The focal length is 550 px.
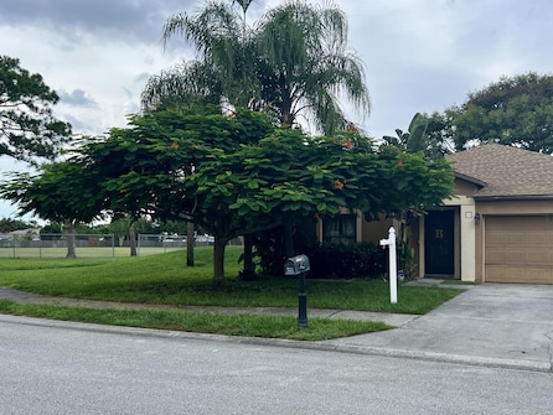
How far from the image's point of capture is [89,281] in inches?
704

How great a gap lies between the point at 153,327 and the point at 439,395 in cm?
583

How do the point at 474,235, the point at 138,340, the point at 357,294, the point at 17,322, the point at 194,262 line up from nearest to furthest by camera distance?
the point at 138,340 → the point at 17,322 → the point at 357,294 → the point at 474,235 → the point at 194,262

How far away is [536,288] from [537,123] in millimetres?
22703

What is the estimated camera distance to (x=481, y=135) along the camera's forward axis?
1417 inches

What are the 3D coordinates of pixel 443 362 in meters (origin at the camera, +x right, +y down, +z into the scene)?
(2.24, 2.08, 7.17)

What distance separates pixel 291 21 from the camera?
1762 cm

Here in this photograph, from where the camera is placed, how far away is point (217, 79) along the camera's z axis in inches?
717

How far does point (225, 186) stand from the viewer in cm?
1118

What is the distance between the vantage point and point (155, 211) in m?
14.3

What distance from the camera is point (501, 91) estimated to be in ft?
127

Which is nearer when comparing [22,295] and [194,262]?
[22,295]

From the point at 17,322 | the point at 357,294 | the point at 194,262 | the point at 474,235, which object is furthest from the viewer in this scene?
the point at 194,262

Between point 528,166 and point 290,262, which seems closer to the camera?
point 290,262

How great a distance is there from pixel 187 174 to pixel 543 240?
35.9 feet

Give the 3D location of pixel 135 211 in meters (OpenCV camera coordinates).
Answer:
(-3.62, 0.10, 14.32)

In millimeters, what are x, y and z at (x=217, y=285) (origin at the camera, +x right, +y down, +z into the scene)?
(-1578, 2107, 14756)

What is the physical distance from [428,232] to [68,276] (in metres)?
12.8

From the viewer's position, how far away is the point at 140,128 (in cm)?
1236

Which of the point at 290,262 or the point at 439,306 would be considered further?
the point at 439,306

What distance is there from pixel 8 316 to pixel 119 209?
3.54 metres

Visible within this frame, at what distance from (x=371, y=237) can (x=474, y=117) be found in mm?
21774

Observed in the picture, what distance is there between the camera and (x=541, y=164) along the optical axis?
62.1 feet
